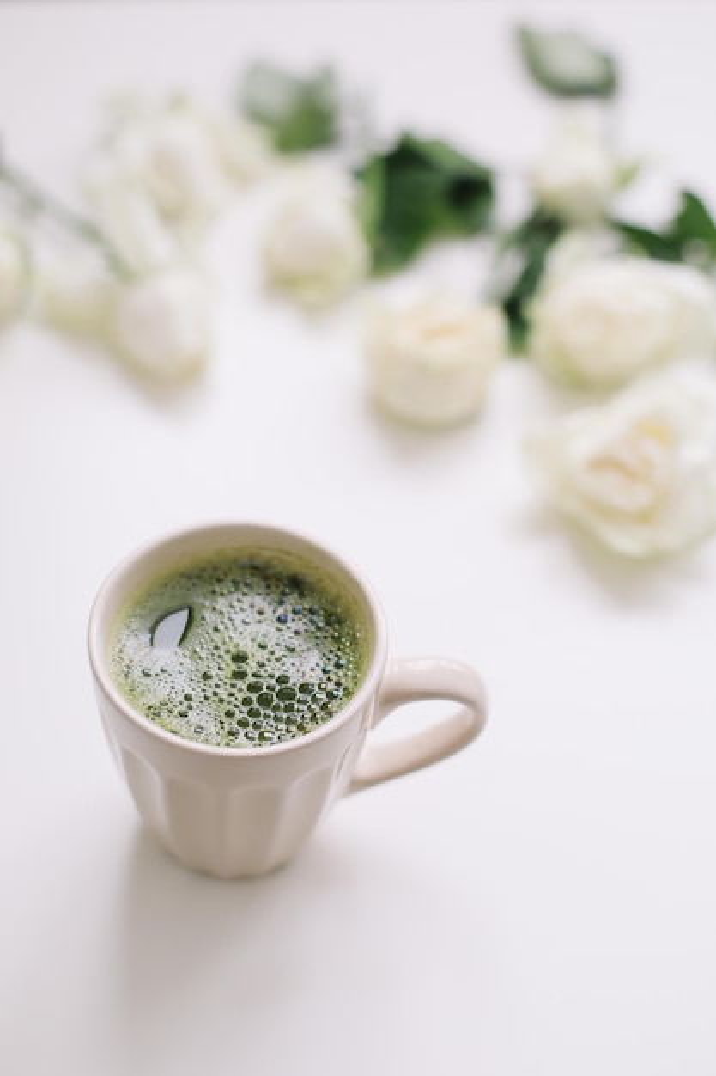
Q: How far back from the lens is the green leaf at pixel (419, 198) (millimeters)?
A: 772 millimetres.
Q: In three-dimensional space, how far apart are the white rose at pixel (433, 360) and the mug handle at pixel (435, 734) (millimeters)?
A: 192 millimetres.
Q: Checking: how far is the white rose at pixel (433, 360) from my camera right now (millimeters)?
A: 666 millimetres.
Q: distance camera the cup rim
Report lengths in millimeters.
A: 520 millimetres.
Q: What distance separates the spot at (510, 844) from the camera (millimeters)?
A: 555 millimetres.
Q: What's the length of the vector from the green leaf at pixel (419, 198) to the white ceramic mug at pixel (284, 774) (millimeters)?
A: 368 millimetres.
